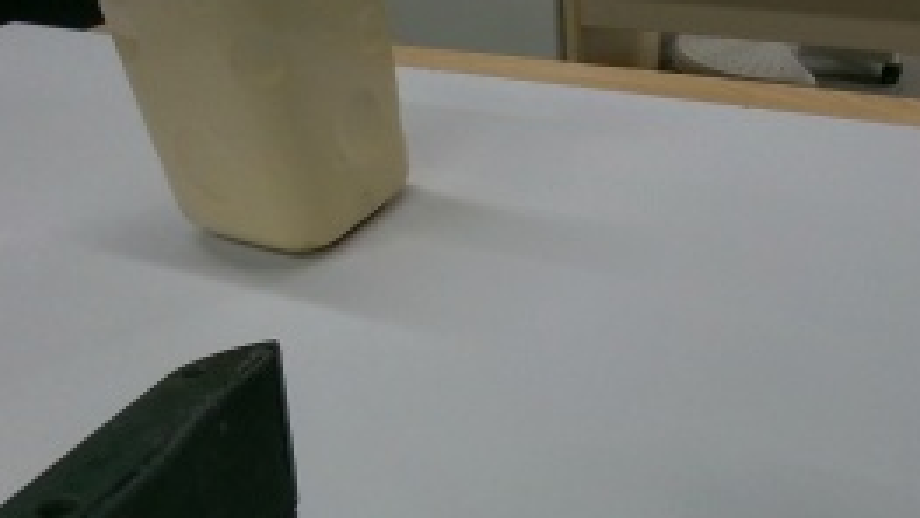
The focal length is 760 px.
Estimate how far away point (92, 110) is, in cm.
46.2
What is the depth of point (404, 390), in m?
0.245
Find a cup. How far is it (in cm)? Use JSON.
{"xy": [257, 82], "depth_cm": 26.1}
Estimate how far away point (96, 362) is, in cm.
26.3
